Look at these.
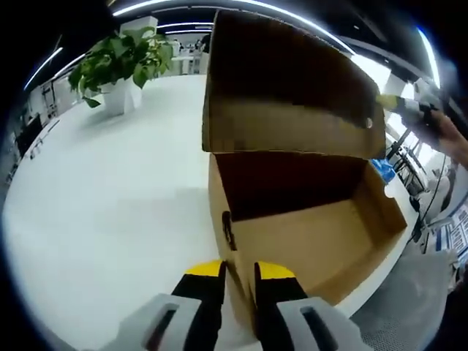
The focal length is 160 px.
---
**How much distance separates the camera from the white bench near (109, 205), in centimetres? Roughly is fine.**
17 centimeters

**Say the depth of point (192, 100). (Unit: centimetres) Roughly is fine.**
43 centimeters

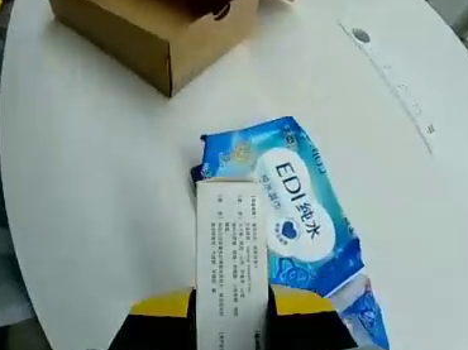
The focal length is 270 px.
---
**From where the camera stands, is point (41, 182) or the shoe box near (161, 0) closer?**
point (41, 182)

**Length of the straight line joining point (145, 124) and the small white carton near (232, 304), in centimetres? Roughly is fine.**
23 centimeters

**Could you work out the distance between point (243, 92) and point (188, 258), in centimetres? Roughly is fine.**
20 centimeters

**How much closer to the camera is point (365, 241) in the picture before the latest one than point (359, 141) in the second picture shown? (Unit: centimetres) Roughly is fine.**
12 centimeters

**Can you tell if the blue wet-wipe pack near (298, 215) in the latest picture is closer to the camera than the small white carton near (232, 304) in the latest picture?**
no

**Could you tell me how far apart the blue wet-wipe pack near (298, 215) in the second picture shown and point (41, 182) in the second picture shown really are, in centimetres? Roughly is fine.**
26 centimeters

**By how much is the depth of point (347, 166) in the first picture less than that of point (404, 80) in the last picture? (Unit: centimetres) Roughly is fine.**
17 centimeters

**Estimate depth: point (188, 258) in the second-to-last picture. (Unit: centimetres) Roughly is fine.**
16 centimeters

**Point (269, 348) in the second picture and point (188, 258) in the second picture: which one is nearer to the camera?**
point (269, 348) in the second picture

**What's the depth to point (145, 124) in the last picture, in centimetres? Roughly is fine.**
27 centimeters

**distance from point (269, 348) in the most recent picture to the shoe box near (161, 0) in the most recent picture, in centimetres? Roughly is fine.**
45 centimeters

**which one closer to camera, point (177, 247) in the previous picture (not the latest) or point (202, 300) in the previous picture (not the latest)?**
point (202, 300) in the previous picture (not the latest)

